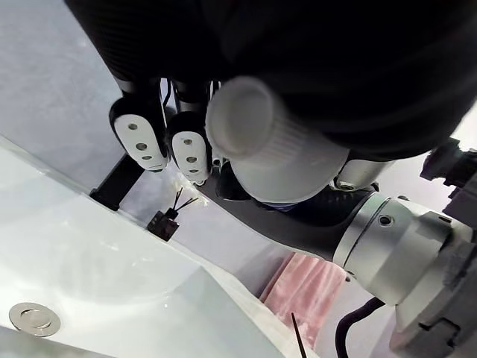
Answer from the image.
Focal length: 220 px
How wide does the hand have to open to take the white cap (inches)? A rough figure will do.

2 inches

